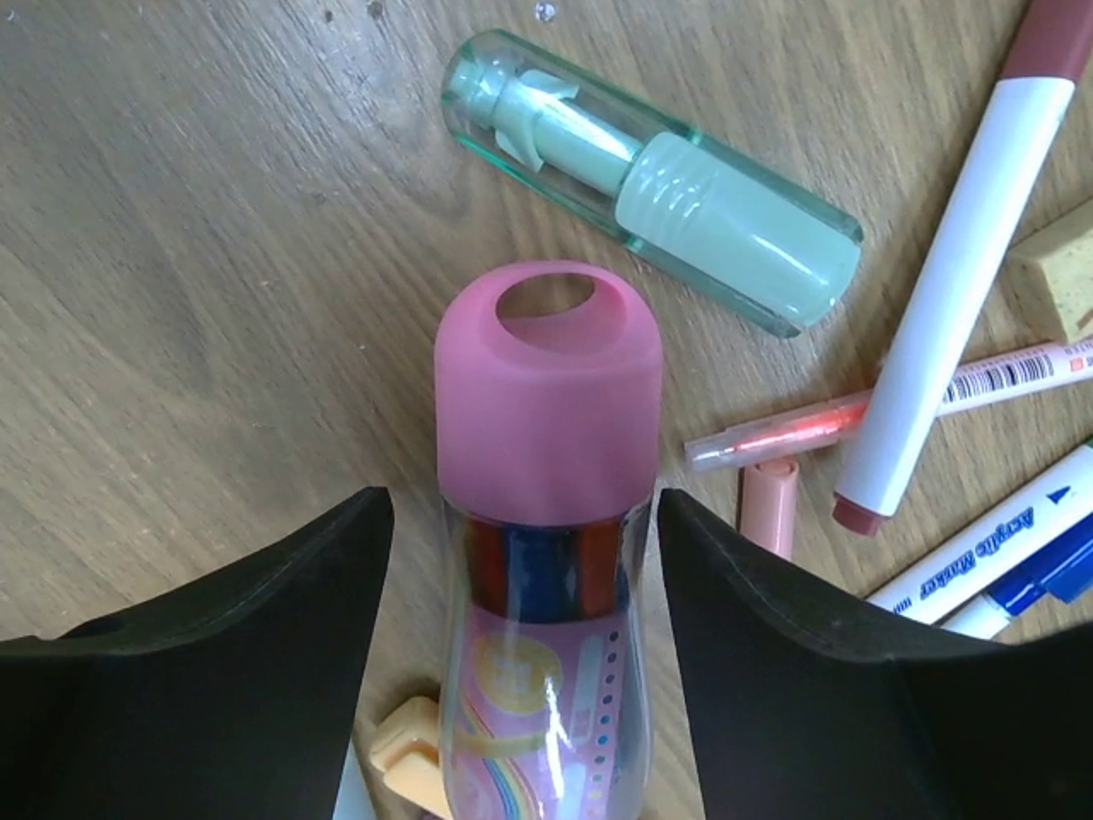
**Grasp planning: width of the green highlighter at x=707, y=214 (m)? Digits only.**
0.023

**What distance separates the pen at x=1049, y=52 from the pink highlighter at x=549, y=400 (m)? Digits only.**
0.111

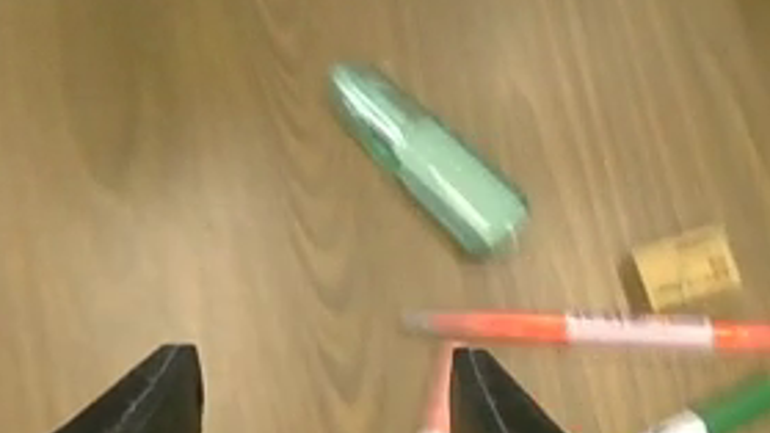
**Grasp planning: width of the pale green highlighter at x=462, y=191 (m)? Digits only.**
0.023

